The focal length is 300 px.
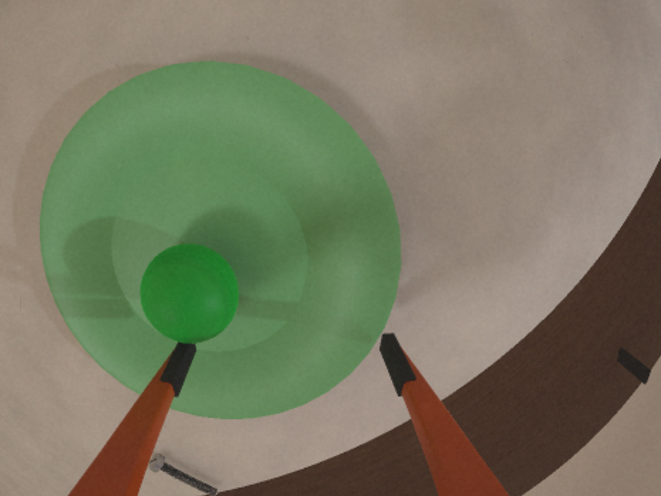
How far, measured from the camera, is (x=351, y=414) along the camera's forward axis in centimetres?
15.7

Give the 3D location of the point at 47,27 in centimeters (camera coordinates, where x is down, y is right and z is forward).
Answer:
(-11.2, -13.6, 7.0)

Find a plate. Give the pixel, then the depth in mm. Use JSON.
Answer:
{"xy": [233, 198], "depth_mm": 109}

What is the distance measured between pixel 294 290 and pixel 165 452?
16.5 centimetres

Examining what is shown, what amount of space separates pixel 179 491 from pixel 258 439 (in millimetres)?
121

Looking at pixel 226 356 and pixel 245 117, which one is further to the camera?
pixel 226 356

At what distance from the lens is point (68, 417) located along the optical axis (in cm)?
13.8

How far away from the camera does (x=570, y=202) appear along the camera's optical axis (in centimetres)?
13.9

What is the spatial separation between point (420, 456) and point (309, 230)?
195.3 cm

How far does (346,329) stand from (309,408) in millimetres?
66

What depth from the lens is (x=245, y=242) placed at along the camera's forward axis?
0.377ft

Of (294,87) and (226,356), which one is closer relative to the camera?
(294,87)

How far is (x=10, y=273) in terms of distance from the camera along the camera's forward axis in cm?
10.3

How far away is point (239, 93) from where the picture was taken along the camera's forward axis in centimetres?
8.8

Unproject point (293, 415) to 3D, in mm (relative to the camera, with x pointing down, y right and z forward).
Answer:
(96, -18, 152)

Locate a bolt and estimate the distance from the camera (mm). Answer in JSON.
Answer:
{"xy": [159, 465], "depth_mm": 144}

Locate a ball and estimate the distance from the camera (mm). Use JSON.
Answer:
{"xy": [189, 293], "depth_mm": 83}

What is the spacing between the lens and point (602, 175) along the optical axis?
139mm

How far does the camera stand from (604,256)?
1.263 metres
